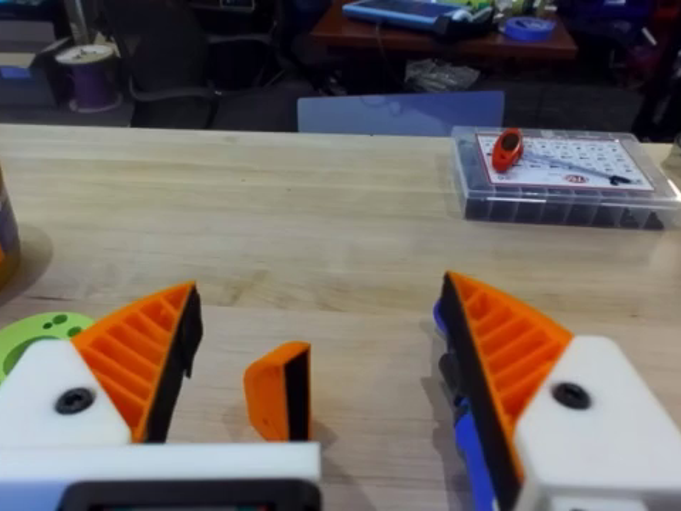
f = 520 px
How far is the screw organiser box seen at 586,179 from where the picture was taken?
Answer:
19 inches
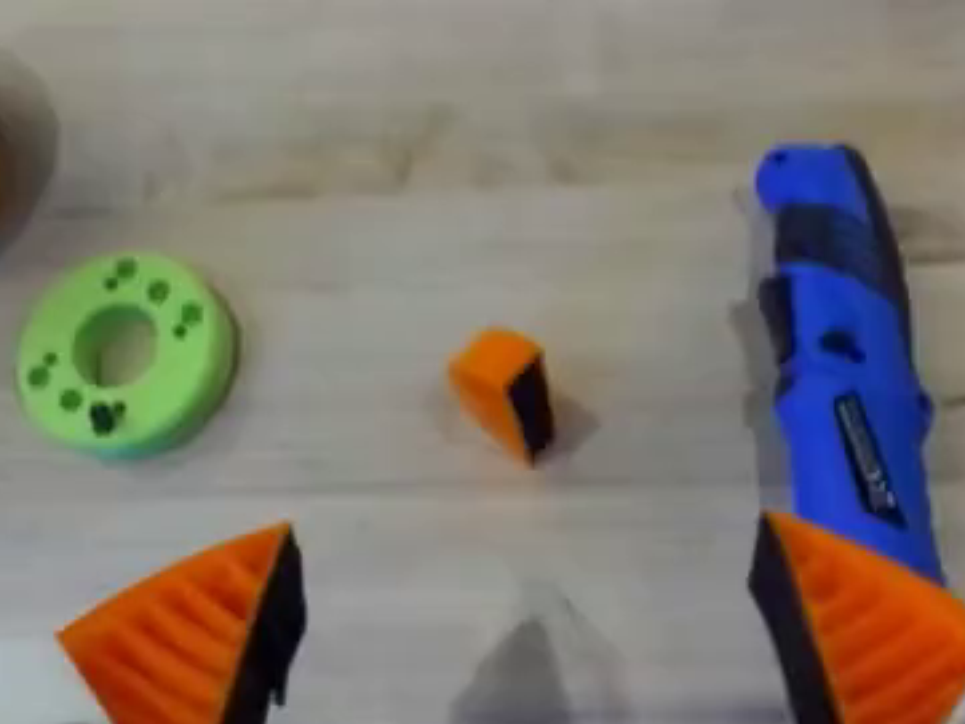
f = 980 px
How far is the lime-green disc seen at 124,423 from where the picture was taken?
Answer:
16 inches
